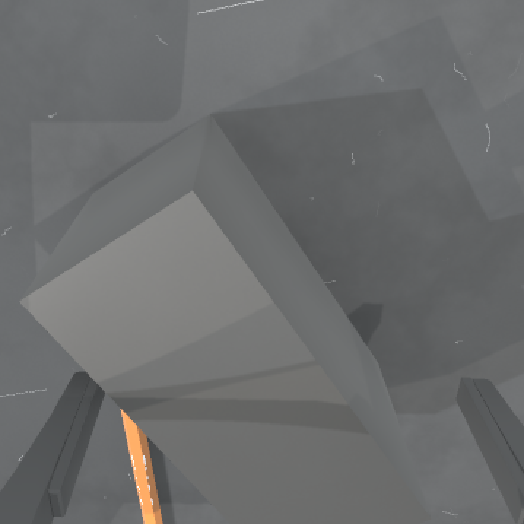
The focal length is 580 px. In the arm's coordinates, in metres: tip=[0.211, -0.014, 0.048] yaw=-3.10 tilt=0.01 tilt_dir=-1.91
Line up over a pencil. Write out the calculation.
Pencil: at (145, 486)
Where the gripper would land: (271, 277)
Offset right in the picture ≈ -0.046 m
Offset up in the picture ≈ -0.090 m
Picture right, in the arm's axes = (cos(yaw), sin(yaw)) = (cos(-3.10), sin(-3.10)) = (-0.999, -0.042)
Picture up, in the arm's axes = (-sin(yaw), cos(yaw)) = (0.042, -0.999)
Move = offset right · picture right + offset up · picture up = -0.046 · (-0.999, -0.042) + (-0.090) · (0.042, -0.999) = (0.042, 0.092) m
Goal = tip + move = (0.211, -0.014) + (0.042, 0.092) = (0.253, 0.078) m
Distance to move = √(0.042² + 0.092²) = 0.101 m
Lined up before moving (within 0.02 m)? 0.101 ≥ 0.02, so no
